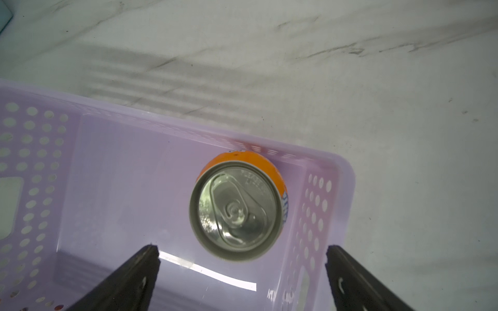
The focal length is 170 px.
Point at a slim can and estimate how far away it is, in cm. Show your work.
Pixel: (239, 200)
Endpoints: (194, 185), (283, 225)
Apparent span = √((283 - 194)² + (225 - 185)²) = 98 px
Actual span ≈ 5.5 cm
Depth = focal length · actual span / apparent span = 170 · 5.5 / 98 = 9.5 cm
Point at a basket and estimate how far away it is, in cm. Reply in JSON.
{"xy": [101, 165], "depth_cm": 24.1}
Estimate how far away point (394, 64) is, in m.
0.195
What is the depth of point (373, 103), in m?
0.197
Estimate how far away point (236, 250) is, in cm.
10.1
